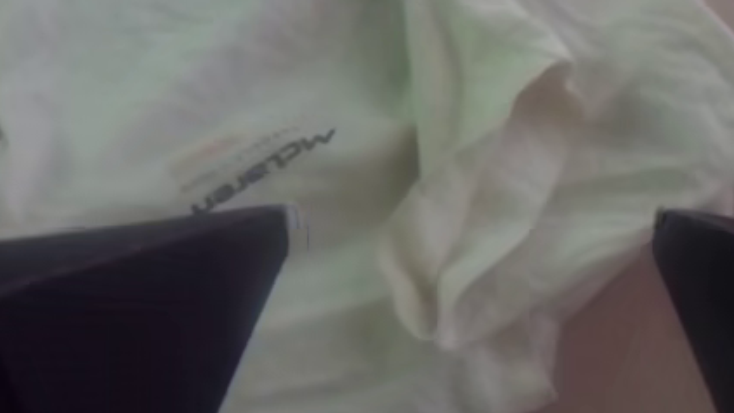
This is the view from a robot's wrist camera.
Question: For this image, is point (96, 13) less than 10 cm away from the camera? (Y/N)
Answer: N

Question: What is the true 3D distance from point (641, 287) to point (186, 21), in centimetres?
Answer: The straight-line distance between point (641, 287) and point (186, 21) is 28.2 cm.

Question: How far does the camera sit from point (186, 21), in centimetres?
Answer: Point (186, 21) sits 31.5 cm from the camera.

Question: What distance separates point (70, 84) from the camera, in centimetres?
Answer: Along the camera's viewing axis, point (70, 84) is 30.3 cm out.

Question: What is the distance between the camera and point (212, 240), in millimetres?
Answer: The range from the camera to point (212, 240) is 87 mm.

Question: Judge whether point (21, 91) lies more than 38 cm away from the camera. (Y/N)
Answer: N

